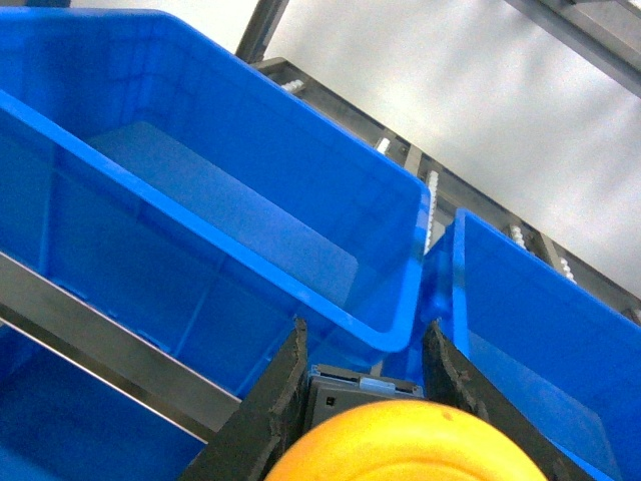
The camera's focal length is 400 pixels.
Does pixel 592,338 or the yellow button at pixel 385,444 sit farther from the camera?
pixel 592,338

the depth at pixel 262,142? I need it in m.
0.571m

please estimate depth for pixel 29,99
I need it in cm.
38.8cm

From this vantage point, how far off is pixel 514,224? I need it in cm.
117.5cm

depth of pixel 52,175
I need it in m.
0.282m

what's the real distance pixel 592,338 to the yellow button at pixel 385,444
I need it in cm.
69.1cm

